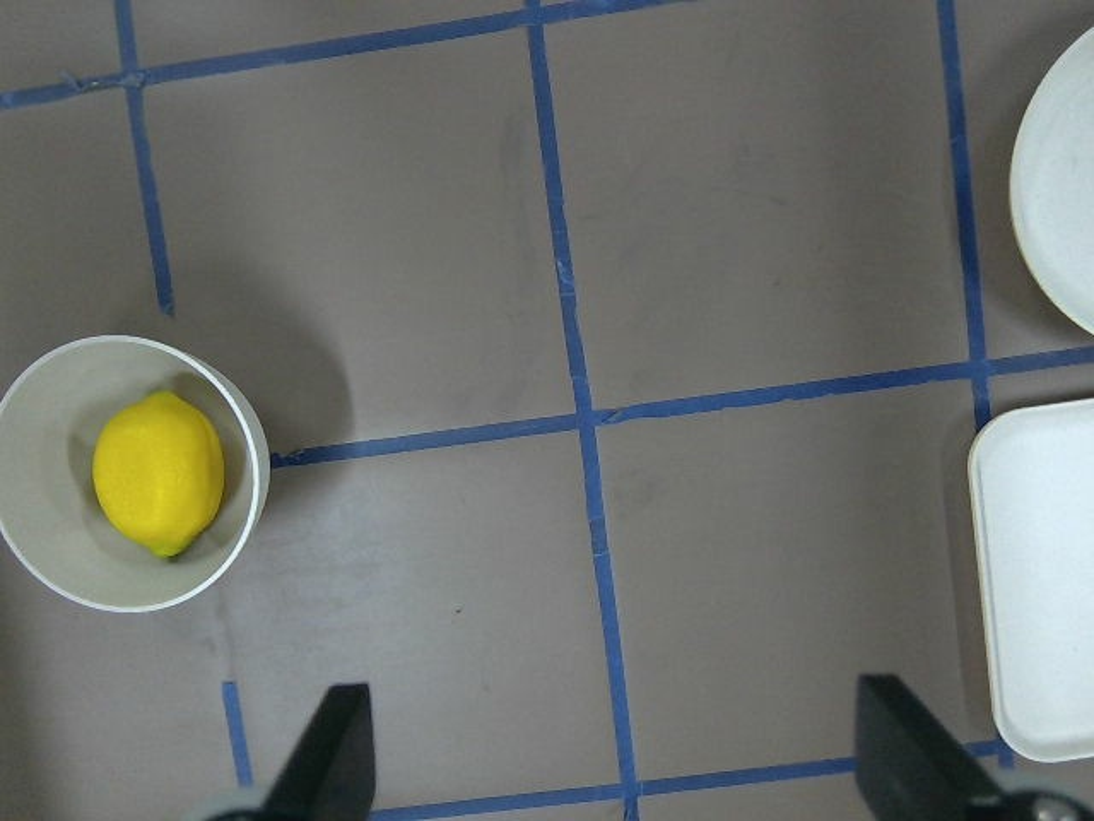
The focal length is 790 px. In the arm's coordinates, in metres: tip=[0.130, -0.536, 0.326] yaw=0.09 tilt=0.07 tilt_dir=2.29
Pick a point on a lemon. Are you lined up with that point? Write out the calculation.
Lemon: pixel (158, 466)
Going straight down, the gripper lands at: (595, 486)
Offset right in the image ~ -0.241 m
Offset up in the image ~ 0.021 m
Image right, in the arm's axes = (cos(yaw), sin(yaw)) = (cos(0.09), sin(0.09)) = (0.996, 0.090)
Image up, in the arm's axes = (-sin(yaw), cos(yaw)) = (-0.090, 0.996)
Move = offset right * image right + offset up * image up = -0.241 * (0.996, 0.090) + 0.021 * (-0.090, 0.996) = (-0.242, -0.001) m
Target = tip + move = (0.130, -0.536) + (-0.242, -0.001) = (-0.112, -0.537) m
Length of the move = sqrt((-0.242)**2 + (-0.001)**2) = 0.242 m
Lined up (within 0.02 m)? 0.242 >= 0.02, so no
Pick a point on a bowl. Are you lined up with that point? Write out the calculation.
Bowl: pixel (55, 409)
Going straight down, the gripper lands at: (595, 486)
Offset right in the image ~ -0.309 m
Offset up in the image ~ 0.052 m
Image right, in the arm's axes = (cos(yaw), sin(yaw)) = (cos(0.09), sin(0.09)) = (0.996, 0.090)
Image up, in the arm's axes = (-sin(yaw), cos(yaw)) = (-0.090, 0.996)
Move = offset right * image right + offset up * image up = -0.309 * (0.996, 0.090) + 0.052 * (-0.090, 0.996) = (-0.312, 0.024) m
Target = tip + move = (0.130, -0.536) + (-0.312, 0.024) = (-0.182, -0.512) m
Length of the move = sqrt((-0.312)**2 + 0.024**2) = 0.313 m
Lined up (within 0.02 m)? 0.313 >= 0.02, so no
